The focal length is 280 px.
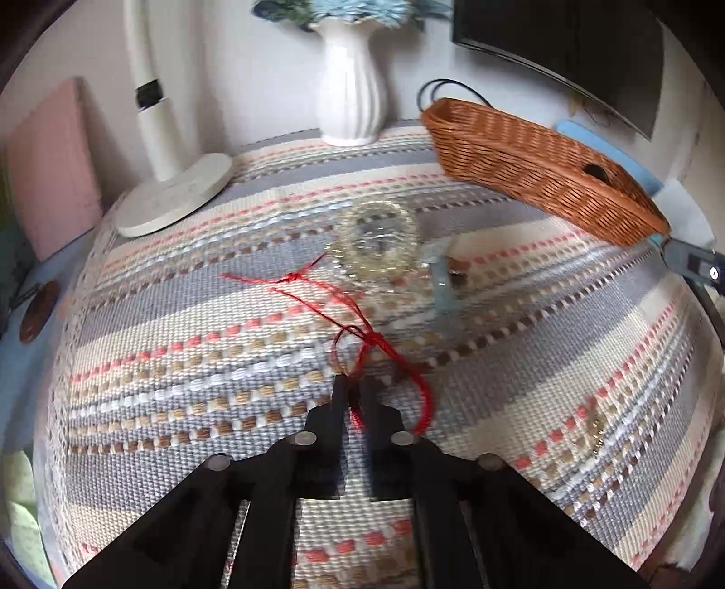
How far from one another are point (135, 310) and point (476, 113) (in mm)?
446

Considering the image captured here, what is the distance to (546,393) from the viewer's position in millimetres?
125

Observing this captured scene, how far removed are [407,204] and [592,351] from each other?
0.188 metres

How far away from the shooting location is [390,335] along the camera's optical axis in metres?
0.150

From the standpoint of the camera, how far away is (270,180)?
0.259m

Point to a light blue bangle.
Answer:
(444, 286)

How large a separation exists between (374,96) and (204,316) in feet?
0.968

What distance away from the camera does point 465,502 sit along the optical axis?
0.061m

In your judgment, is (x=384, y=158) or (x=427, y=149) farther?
(x=427, y=149)

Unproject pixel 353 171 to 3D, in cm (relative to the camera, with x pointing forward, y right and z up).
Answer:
(26.5, -0.4, 14.2)

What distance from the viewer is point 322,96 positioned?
0.254m

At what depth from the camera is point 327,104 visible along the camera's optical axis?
25.9cm

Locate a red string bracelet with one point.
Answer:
[363, 338]

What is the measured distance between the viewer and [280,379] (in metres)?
0.135

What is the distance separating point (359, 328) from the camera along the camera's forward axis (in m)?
0.153

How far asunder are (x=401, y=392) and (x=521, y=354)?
0.245 ft

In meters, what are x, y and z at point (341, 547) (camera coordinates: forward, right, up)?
(0.086, -0.006, -0.100)

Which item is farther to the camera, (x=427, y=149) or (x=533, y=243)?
(x=427, y=149)

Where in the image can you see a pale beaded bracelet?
(375, 243)

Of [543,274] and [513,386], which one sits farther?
[543,274]
